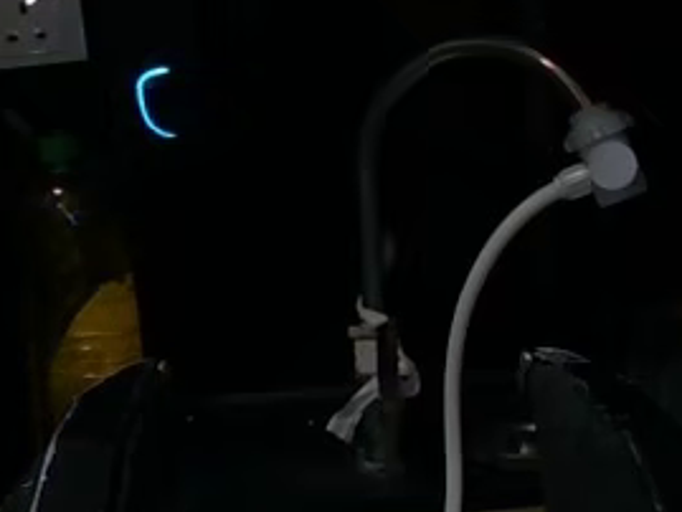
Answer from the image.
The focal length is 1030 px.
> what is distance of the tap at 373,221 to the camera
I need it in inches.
about 28.1 inches
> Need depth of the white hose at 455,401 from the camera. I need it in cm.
about 68.0 centimetres
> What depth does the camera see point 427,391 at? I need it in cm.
about 78.9 centimetres
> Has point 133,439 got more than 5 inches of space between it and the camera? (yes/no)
no
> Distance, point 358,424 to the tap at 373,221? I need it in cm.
about 13.9 centimetres
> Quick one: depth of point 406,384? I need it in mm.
about 692 millimetres
